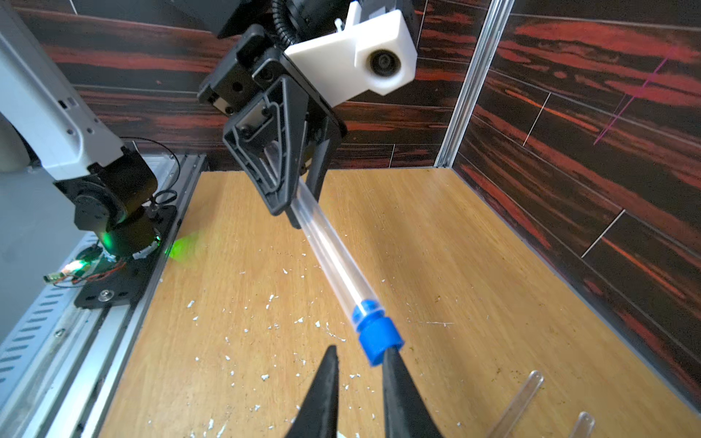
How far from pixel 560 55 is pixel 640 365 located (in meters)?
0.527

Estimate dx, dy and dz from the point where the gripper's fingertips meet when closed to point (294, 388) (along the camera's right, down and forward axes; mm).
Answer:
(-74, 141, 200)

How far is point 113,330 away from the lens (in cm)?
31.8

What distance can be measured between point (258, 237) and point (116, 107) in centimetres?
47.0

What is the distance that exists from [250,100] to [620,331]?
0.630 meters

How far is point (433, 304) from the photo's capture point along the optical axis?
40.8 cm

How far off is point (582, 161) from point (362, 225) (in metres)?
0.433

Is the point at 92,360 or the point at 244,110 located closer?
the point at 244,110

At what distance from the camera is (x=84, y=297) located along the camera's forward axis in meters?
0.334

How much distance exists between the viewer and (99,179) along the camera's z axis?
29.9 centimetres

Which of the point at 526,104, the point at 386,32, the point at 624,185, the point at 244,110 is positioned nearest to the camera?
the point at 386,32

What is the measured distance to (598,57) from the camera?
0.431 m

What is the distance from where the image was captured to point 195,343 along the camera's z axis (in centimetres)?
32.0

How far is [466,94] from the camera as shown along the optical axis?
2.348ft

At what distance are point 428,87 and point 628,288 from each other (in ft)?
1.950

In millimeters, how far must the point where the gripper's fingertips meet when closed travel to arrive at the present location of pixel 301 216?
79

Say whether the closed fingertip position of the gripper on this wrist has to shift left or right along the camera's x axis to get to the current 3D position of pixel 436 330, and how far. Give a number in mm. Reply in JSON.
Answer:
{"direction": "right", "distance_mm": 123}

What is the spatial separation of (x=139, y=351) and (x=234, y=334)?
109 mm

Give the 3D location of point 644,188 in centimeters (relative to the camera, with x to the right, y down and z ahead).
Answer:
(45.1, -4.2, 38.2)

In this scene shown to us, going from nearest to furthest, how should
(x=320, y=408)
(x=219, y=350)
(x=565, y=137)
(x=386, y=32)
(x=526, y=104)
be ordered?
(x=320, y=408) < (x=386, y=32) < (x=219, y=350) < (x=565, y=137) < (x=526, y=104)

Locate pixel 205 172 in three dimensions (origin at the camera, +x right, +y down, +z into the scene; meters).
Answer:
(-0.382, -0.106, 0.625)

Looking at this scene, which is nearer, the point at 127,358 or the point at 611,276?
the point at 127,358

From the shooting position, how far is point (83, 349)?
29.8 centimetres

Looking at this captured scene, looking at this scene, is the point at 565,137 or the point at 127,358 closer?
the point at 127,358

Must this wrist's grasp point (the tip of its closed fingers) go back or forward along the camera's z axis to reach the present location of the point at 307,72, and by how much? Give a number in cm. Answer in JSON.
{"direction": "forward", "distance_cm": 7.9}

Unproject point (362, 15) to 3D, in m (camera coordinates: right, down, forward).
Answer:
(0.005, -0.129, 0.169)

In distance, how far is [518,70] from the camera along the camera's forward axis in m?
0.580
